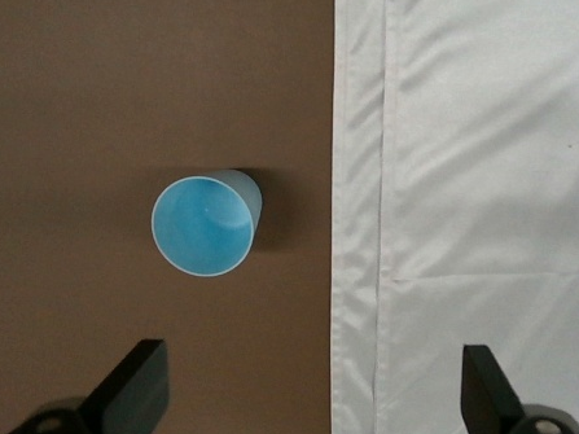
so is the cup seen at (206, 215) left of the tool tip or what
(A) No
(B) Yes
(B) Yes
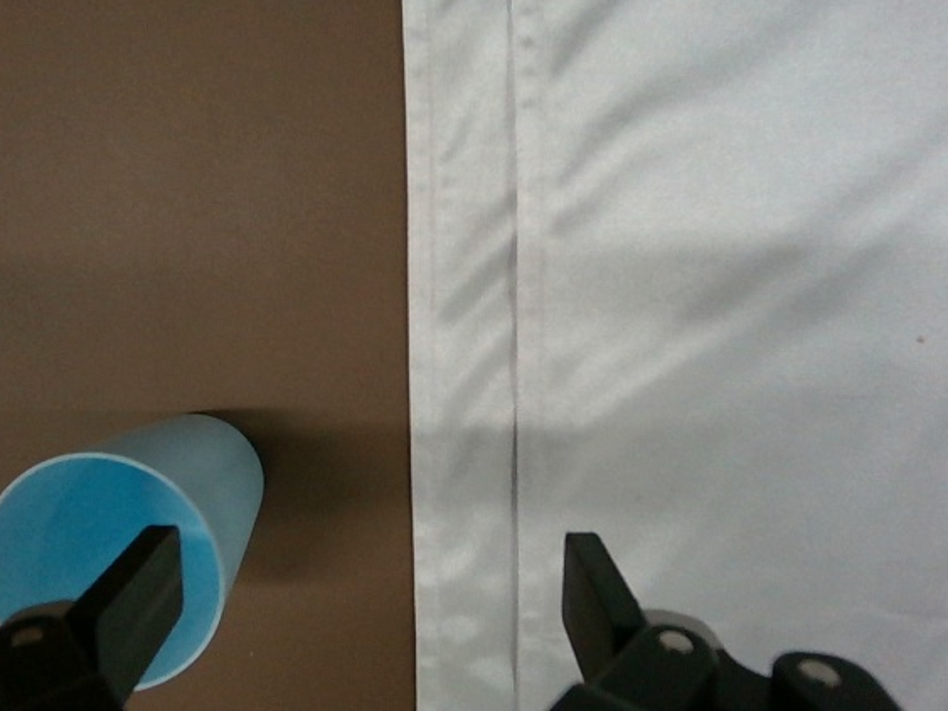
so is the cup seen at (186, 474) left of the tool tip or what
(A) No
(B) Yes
(B) Yes
